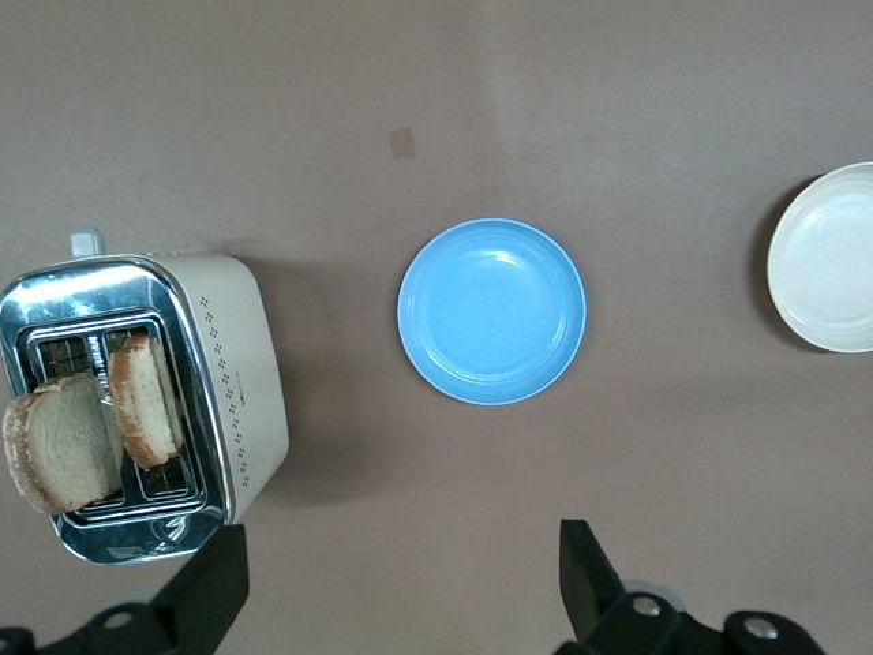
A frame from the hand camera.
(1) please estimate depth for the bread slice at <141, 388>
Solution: 38.0 cm
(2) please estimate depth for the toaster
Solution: 40.0 cm
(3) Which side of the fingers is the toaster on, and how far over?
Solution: Left: 27.4 cm
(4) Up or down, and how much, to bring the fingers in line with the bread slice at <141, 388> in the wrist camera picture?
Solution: Up: 0.3 cm
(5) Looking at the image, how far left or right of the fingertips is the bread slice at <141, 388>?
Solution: Left: 20.7 cm
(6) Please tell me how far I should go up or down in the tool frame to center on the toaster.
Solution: Up: 5.7 cm
